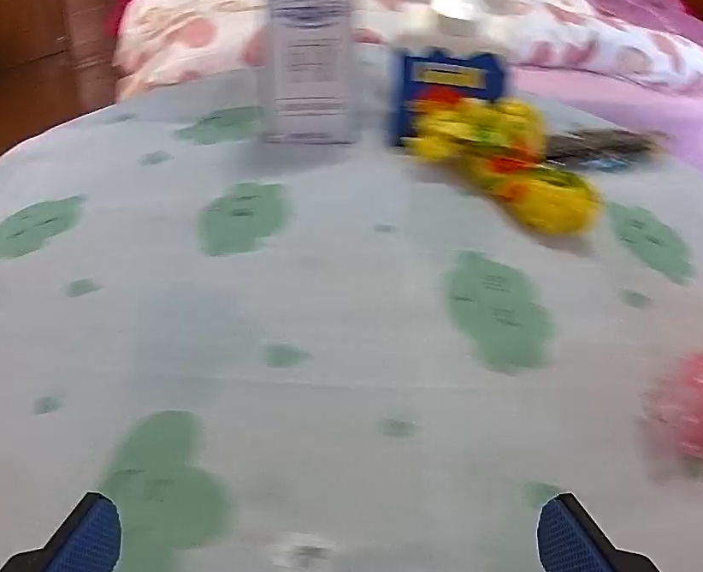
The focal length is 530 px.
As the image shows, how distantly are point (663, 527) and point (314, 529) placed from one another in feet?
0.372

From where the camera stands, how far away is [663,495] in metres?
0.146

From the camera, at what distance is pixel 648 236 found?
26.5 centimetres

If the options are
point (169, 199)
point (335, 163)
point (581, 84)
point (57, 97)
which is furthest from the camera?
point (57, 97)

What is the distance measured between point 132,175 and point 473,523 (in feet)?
0.866

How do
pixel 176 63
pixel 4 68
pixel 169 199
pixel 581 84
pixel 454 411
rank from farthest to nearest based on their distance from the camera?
pixel 4 68 → pixel 581 84 → pixel 176 63 → pixel 169 199 → pixel 454 411

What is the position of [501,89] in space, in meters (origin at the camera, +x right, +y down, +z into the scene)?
(0.093, -0.124, 0.305)

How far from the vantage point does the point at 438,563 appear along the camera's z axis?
0.430ft

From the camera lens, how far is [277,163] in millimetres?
307

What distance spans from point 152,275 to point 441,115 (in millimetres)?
181

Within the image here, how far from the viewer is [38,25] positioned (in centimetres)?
277.7

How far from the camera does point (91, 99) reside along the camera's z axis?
7.509 feet

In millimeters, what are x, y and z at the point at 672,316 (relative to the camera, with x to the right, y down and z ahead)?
(153, 10, 218)

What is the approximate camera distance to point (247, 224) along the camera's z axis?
0.255 meters

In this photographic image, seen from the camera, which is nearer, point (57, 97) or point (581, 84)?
point (581, 84)

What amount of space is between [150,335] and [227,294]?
3.7 cm

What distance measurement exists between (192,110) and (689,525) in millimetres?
389

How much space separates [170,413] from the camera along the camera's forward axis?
169 millimetres

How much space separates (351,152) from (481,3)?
0.126 m

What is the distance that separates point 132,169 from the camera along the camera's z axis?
0.299 m

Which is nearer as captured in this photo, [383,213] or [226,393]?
[226,393]

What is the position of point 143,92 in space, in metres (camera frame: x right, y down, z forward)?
(-0.351, -0.343, 0.820)

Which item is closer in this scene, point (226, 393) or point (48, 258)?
point (226, 393)
